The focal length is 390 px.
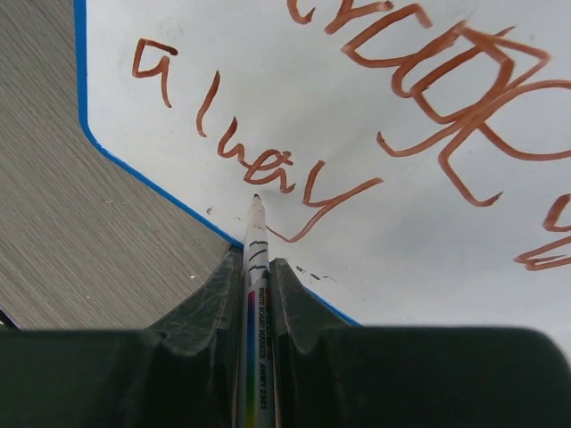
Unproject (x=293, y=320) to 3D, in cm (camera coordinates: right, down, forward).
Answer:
(0.2, 2.3, 8.5)

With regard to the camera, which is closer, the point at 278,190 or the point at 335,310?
the point at 278,190

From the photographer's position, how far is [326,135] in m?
0.155

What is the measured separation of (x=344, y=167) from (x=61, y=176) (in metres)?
0.200

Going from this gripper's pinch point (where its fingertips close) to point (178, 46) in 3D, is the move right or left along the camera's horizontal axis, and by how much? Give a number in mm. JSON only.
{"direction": "left", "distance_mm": 31}

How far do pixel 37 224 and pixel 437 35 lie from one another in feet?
0.876

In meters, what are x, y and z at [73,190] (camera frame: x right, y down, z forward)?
(-0.145, -0.016, 0.256)

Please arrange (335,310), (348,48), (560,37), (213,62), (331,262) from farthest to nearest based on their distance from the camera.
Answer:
(335,310), (331,262), (213,62), (348,48), (560,37)

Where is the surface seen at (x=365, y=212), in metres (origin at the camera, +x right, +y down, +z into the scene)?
(0.036, -0.001, 0.177)

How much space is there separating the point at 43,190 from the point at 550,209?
284mm

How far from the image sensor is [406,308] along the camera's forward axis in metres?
0.217

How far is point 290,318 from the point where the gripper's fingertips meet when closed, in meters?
0.065

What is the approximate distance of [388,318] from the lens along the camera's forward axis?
23.2cm

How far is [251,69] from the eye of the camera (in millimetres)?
147

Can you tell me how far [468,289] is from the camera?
0.184 metres

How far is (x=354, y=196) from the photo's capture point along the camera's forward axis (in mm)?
172

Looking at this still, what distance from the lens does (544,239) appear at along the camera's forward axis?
5.82 inches

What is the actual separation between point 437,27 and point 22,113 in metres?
0.255

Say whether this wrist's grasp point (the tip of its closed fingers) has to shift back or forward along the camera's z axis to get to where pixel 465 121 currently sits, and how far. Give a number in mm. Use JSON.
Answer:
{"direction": "back", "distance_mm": 20}

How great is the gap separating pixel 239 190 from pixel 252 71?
7.1 centimetres

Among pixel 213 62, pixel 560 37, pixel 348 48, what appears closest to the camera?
pixel 560 37

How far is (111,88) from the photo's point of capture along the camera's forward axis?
18.9 cm

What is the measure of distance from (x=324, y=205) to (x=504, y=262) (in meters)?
0.079

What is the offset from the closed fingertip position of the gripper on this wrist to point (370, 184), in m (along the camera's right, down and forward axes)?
(0.047, -0.032, 0.015)

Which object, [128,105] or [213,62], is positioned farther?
[128,105]

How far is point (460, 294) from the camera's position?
0.622 ft

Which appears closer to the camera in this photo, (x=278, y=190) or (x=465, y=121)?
(x=465, y=121)
